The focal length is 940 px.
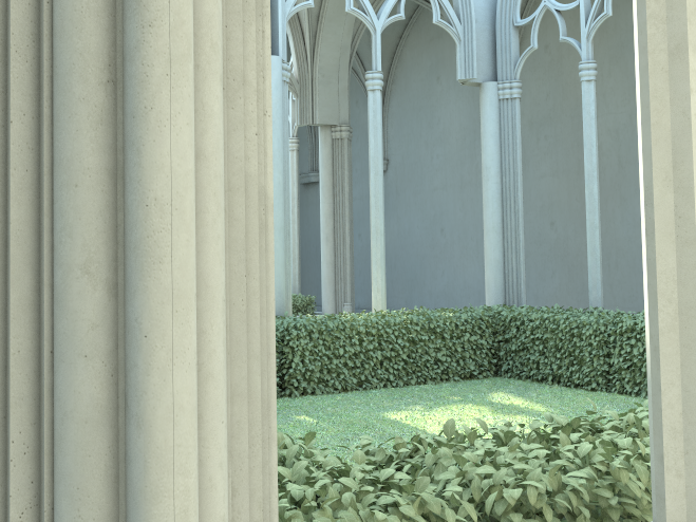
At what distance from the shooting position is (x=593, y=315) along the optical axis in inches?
426

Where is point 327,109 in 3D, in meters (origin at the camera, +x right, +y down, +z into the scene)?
(-0.37, -2.78, 17.04)

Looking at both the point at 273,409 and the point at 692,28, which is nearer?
the point at 273,409

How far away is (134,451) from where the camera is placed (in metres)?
1.60

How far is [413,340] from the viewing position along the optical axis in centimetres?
1147

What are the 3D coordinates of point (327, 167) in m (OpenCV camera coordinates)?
(-0.37, -1.72, 17.19)

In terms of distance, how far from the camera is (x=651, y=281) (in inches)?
106

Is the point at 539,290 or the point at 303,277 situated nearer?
the point at 539,290

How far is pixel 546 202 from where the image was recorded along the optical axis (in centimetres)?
1868

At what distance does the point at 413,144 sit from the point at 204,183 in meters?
20.9

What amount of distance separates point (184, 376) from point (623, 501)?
1892 millimetres

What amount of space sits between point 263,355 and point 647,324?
1328 mm

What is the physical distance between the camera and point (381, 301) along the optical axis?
12.3 meters

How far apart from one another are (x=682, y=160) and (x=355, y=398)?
7.86 m

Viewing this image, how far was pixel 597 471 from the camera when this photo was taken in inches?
136

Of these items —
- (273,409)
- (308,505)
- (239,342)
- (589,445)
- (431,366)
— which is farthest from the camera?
(431,366)

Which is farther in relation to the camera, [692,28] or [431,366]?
[431,366]

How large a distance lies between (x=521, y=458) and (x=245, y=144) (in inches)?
64.9

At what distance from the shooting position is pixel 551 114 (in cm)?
1848

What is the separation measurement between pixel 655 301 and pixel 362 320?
827cm

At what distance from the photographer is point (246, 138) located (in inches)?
75.8

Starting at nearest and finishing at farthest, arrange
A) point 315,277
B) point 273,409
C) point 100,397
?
point 100,397 < point 273,409 < point 315,277

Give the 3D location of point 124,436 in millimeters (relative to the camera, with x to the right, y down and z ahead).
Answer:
(-392, 307, 1642)
